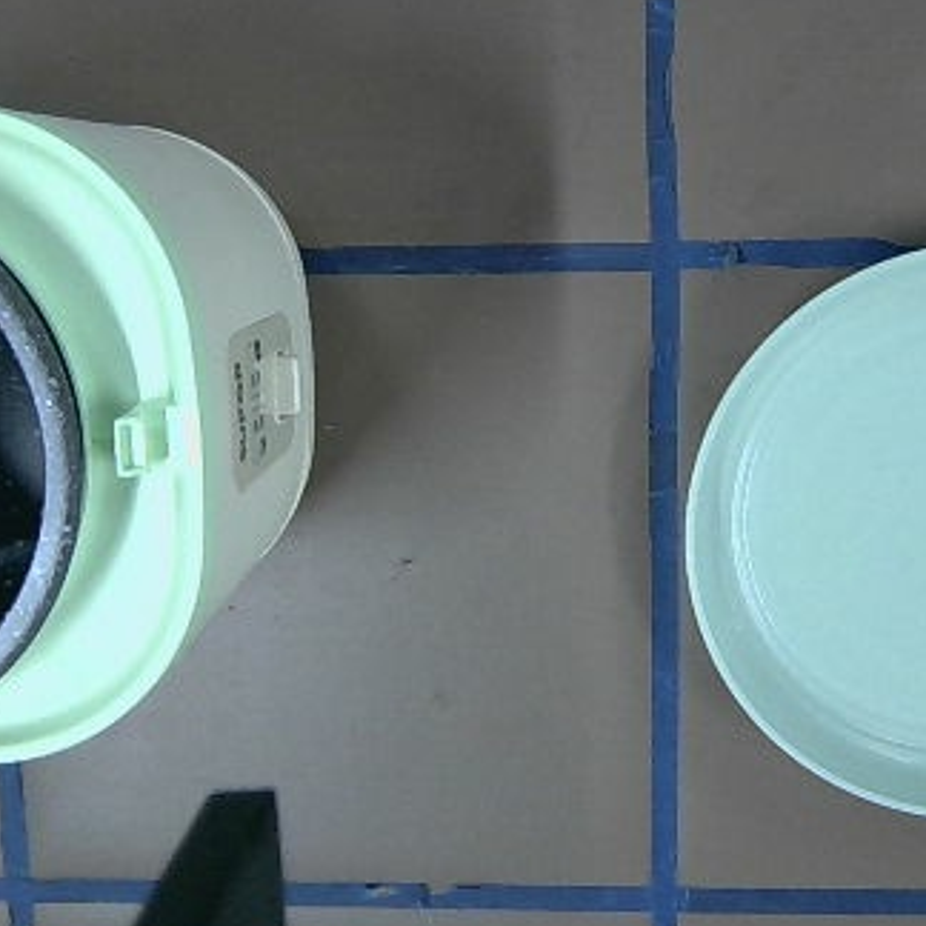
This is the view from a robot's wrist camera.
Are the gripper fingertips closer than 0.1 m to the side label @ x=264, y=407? No.
